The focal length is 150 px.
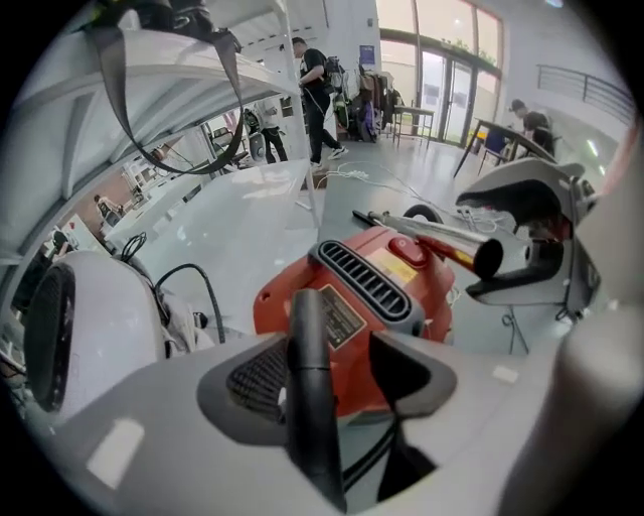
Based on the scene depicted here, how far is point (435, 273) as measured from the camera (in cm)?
16.9

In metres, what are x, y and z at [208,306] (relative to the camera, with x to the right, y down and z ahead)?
(-0.216, 0.091, 0.234)

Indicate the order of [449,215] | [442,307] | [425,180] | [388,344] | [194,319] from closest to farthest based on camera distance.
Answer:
1. [388,344]
2. [442,307]
3. [194,319]
4. [449,215]
5. [425,180]

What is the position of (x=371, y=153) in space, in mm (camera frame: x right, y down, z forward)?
(747, -1672, 2094)

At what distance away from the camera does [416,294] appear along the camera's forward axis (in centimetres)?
15.1

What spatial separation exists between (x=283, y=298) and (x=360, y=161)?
218.8cm

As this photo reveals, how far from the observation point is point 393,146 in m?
2.451

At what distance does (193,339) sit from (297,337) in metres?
0.207

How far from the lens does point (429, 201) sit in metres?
1.085

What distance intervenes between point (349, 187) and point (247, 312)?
132.6 centimetres

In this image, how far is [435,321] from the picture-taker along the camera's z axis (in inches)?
5.21

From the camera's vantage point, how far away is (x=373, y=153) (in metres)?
2.101

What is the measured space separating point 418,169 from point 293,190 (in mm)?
1882

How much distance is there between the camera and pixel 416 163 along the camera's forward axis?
5.704ft

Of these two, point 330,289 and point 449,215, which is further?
point 449,215

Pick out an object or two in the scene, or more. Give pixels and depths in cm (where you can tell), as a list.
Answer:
- table [498,127]
- black tube [310,383]: 7.2 cm

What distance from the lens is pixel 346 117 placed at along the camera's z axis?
264.1 centimetres

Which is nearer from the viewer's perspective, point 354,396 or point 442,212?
point 354,396
